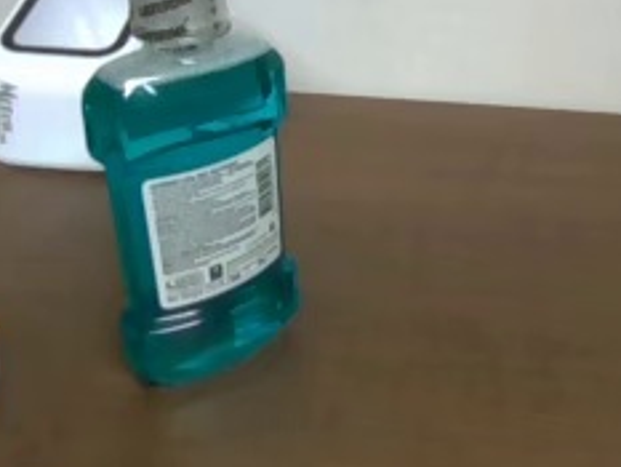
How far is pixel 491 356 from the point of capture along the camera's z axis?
37.8 centimetres

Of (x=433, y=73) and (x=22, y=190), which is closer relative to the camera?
(x=22, y=190)

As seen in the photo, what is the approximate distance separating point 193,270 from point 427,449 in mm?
114

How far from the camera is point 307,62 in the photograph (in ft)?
2.102

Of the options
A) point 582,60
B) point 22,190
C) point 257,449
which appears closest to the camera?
point 257,449

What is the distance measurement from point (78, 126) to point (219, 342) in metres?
0.210

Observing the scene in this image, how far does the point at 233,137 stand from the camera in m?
0.334

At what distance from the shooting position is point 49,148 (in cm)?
53.7

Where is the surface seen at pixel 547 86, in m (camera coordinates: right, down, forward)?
(0.173, -0.107, 0.611)

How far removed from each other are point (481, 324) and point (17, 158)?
0.986 feet

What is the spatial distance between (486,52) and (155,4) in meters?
0.349

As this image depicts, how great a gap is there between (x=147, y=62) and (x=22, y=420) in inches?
5.91

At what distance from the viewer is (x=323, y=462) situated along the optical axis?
1.089ft

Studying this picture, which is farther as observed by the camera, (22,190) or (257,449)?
(22,190)

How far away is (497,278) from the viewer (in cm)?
43.0

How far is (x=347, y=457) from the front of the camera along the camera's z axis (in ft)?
1.094

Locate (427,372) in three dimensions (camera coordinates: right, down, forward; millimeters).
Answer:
(51, 60, 371)

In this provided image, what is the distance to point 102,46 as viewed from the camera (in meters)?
0.534

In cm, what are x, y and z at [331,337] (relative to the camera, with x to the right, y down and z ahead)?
(1.1, 4.7, 39.8)

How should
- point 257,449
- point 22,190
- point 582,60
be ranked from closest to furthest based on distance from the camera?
point 257,449 < point 22,190 < point 582,60

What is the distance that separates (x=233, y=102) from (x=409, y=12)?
0.311 meters

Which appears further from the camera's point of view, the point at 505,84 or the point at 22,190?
the point at 505,84

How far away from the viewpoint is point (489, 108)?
61.2 centimetres
